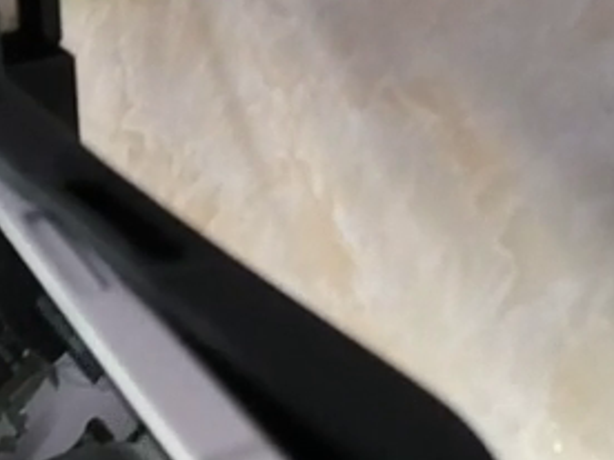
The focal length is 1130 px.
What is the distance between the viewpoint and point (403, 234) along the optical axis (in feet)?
0.934

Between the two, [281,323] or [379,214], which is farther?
[379,214]

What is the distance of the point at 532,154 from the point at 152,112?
0.620ft

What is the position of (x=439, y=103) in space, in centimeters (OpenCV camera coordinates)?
(3.3, -3.2, 28.4)

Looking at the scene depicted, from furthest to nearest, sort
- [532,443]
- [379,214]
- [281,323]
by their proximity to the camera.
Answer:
[379,214] → [532,443] → [281,323]

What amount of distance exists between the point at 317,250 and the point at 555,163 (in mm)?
84

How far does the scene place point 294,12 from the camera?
34.8 cm

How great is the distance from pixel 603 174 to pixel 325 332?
150 millimetres

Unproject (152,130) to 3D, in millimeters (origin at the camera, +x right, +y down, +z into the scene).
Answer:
(-56, -36, 405)

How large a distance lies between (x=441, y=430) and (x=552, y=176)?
0.163 metres

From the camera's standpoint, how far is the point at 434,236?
0.904 ft

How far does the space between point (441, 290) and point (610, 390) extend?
0.185 ft

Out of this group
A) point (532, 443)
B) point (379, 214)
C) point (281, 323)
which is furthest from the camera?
point (379, 214)

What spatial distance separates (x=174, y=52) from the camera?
40.7 centimetres

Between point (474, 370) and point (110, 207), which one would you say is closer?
point (110, 207)

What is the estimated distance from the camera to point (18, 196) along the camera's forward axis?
0.393 feet

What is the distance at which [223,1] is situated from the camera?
384 mm

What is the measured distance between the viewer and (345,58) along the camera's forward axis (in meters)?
0.321

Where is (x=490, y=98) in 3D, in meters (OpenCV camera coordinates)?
(0.044, -0.031, 0.270)

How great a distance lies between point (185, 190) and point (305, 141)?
0.065 meters

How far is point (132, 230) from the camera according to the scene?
0.380 feet

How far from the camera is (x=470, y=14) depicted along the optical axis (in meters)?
0.282
